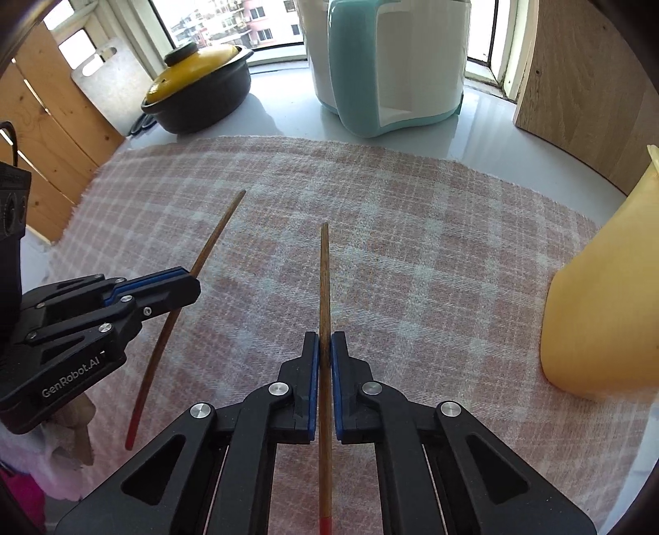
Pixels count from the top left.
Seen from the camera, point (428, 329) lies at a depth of 14cm.
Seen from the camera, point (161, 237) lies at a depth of 21cm.
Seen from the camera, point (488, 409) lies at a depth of 12cm.
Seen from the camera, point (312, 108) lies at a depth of 25cm.
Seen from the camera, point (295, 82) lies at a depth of 29cm.
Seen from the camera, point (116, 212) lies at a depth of 25cm.
